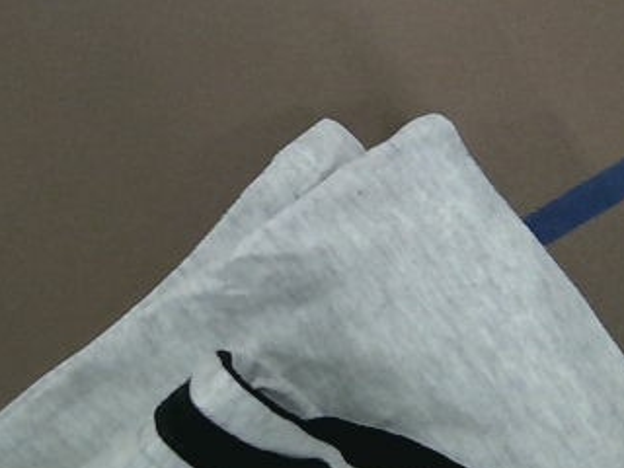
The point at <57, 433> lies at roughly 25.6 centimetres from the camera.
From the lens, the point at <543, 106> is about 25.7 centimetres away.
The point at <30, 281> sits 27.1 centimetres from the camera.
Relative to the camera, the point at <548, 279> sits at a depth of 24.0 centimetres.
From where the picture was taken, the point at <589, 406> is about 24.2 centimetres away.
